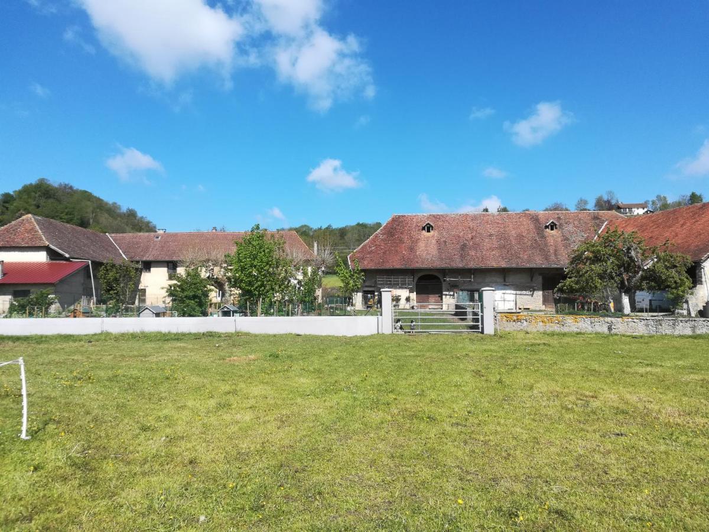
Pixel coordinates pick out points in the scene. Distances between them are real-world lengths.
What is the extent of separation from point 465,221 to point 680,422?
24.8 m

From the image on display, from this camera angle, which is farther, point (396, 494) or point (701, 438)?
point (701, 438)

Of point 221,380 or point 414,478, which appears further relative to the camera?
point 221,380

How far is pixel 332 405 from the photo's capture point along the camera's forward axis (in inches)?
245

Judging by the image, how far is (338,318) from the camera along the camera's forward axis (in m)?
15.1

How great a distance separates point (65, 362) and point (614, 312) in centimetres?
1839

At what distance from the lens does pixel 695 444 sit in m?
4.75

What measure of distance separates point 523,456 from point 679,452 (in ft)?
5.81

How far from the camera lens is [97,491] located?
149 inches

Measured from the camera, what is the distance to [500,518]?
3375 mm

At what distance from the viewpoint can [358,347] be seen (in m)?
11.7

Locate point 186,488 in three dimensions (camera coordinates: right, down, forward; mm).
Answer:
(-1583, 2102, 3863)

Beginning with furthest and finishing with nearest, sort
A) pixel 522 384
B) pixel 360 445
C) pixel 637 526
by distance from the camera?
pixel 522 384 > pixel 360 445 > pixel 637 526

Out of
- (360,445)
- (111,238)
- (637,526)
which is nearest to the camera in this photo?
(637,526)

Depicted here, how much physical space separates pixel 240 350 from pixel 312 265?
18.0 metres

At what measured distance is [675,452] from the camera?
4.55 metres

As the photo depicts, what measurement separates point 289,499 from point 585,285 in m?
17.1

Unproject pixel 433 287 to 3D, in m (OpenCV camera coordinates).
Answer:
(5.24, 1.42, 26.97)

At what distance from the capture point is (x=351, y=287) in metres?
19.3

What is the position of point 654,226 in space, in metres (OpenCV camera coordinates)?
(17.24, -2.29, 23.50)

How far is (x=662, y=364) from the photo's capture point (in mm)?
9211

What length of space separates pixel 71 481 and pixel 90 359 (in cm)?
750

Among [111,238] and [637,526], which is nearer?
[637,526]
